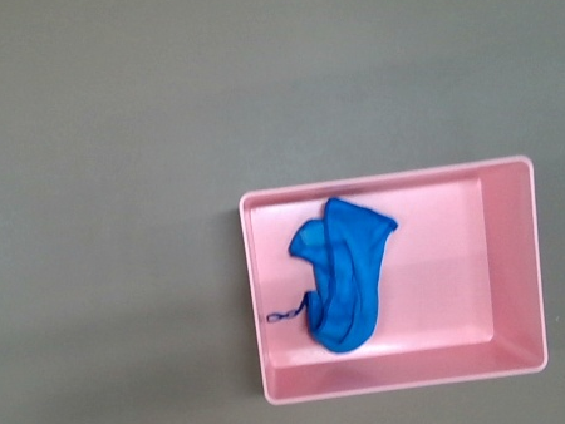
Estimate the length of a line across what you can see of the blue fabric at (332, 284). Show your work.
Real size ≈ 17.7 cm
Edges: (320, 342), (350, 204)
Apparent size = sqrt((350 - 320)^2 + (342 - 204)^2) = 141 px
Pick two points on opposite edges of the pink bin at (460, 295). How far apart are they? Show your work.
Real size ≈ 33.6 cm
Edges: (253, 300), (539, 262)
Apparent size = sqrt((539 - 253)^2 + (300 - 262)^2) = 289 px
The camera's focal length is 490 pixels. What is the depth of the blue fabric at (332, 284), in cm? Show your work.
Distance from the camera = focal length * real size / apparent size = 490 * 17.7 / 141 = 61.5 cm
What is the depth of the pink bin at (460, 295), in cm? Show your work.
Distance from the camera = focal length * real size / apparent size = 490 * 33.6 / 289 = 57.0 cm
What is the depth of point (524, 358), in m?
0.567
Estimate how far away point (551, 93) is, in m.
0.606
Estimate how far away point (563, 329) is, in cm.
63.5
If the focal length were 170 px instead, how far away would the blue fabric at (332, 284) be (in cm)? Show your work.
Distance from the camera = focal length * real size / apparent size = 170 * 17.7 / 141 = 21.3 cm
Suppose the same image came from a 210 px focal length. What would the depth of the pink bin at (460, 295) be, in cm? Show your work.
Distance from the camera = focal length * real size / apparent size = 210 * 33.6 / 289 = 24.4 cm
